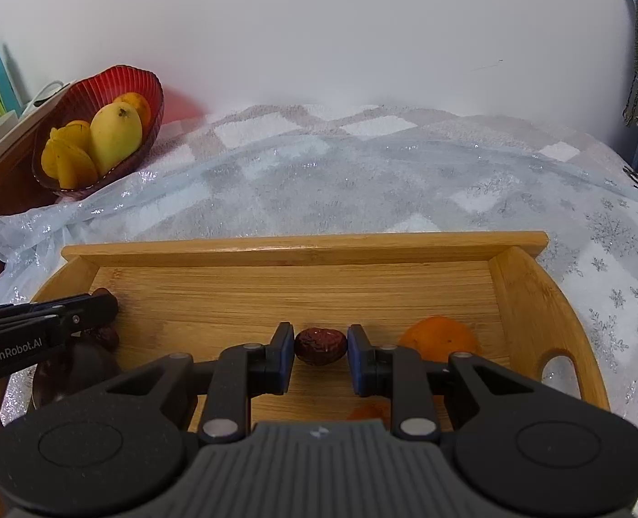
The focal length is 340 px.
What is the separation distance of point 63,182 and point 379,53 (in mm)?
453

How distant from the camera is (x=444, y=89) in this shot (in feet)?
1.386

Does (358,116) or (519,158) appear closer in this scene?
(519,158)

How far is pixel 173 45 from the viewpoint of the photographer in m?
0.412

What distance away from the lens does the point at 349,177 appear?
0.989 feet

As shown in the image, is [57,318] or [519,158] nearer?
[57,318]

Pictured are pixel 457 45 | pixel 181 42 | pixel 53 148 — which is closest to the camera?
pixel 53 148

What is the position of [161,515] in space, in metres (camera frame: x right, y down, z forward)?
(-0.022, 0.037, 0.034)

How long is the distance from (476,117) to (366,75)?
0.557 feet

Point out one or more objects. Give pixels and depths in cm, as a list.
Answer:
- mango (116, 134): 32.6 cm
- orange (439, 339): 14.1 cm
- cloth-covered (370, 186): 28.7 cm
- red bowl (141, 91): 39.0 cm

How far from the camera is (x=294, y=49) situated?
0.413m

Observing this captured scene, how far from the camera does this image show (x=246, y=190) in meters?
0.305

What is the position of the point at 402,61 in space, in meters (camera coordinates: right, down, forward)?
(0.116, -0.275, 0.405)

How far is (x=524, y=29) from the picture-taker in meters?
0.323

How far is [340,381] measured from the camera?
16.9 cm

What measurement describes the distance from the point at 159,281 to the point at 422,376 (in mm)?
205

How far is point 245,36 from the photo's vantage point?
0.402 m

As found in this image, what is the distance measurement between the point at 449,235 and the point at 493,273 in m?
0.038
